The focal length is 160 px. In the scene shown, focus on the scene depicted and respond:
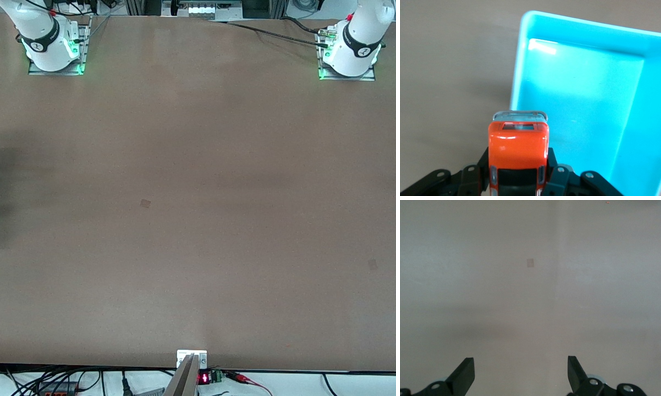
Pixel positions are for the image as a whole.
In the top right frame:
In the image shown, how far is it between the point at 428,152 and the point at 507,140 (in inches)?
11.72

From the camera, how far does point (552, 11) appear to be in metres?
0.277

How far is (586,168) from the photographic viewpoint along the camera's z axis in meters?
0.337

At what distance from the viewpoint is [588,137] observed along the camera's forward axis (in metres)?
0.323

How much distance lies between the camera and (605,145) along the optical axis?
1.074 feet

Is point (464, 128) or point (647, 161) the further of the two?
point (464, 128)

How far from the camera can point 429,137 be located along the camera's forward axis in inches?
12.39

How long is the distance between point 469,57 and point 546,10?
0.529 feet

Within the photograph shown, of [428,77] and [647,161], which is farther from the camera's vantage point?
[428,77]

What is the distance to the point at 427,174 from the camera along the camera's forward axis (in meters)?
0.329

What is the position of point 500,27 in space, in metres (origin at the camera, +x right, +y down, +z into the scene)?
(-0.055, -0.127, 0.280)

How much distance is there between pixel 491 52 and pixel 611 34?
197 millimetres

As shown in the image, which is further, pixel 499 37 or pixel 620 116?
pixel 620 116

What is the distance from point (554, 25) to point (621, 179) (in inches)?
12.07

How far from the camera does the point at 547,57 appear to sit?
11.50 inches

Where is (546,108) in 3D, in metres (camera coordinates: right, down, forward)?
(0.029, 0.020, 0.311)

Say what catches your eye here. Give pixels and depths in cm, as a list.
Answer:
- orange bus (517, 149): 11.0 cm
- blue box (583, 94): 30.6 cm

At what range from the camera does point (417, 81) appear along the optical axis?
0.294 meters
